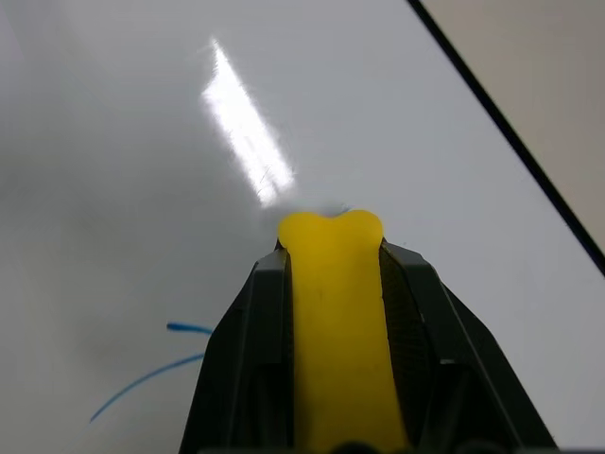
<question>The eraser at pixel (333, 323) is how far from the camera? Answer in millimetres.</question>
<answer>Maybe 85 mm.</answer>
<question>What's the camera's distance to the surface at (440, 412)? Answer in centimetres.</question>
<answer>Somewhere near 6.5 cm.</answer>
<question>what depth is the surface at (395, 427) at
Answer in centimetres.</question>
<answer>Approximately 7.5 cm.</answer>
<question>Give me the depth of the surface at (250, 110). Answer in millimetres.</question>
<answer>Roughly 129 mm.</answer>
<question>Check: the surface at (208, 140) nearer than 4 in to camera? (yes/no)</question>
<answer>No.</answer>
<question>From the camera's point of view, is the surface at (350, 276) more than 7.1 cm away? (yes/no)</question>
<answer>Yes.</answer>
